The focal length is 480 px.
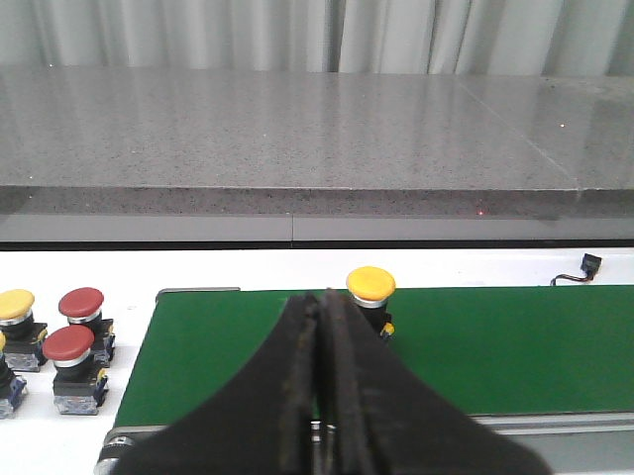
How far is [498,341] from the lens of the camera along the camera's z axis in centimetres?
42.1

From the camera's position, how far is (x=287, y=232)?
659 mm

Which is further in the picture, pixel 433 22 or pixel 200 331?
pixel 433 22

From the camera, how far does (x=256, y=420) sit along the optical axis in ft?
0.21

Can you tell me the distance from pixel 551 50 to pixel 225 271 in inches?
40.91

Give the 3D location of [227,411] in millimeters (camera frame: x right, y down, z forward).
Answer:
(-12, 27, 67)

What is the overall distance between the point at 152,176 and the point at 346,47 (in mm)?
674

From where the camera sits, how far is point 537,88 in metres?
1.10

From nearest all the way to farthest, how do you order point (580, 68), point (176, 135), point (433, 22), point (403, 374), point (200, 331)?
point (403, 374) → point (200, 331) → point (176, 135) → point (433, 22) → point (580, 68)

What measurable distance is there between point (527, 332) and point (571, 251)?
0.987 ft

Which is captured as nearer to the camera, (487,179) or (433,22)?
(487,179)

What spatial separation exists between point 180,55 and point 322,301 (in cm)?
114.6

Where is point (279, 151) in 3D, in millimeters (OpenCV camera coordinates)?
(-56, -94, 715)

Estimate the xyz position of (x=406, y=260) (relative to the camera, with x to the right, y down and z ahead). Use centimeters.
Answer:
(11.8, 6.0, 64.7)

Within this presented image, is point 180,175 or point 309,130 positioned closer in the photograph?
point 180,175

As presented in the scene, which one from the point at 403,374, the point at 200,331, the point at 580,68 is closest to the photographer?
the point at 403,374

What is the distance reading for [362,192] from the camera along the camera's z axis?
62.1cm

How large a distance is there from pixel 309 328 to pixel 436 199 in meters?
0.55

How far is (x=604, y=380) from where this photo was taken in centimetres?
38.5

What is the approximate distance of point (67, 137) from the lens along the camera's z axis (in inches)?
29.04

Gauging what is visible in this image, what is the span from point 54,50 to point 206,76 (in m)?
0.36

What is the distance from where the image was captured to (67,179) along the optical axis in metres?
0.61

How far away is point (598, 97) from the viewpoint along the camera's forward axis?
3.447ft
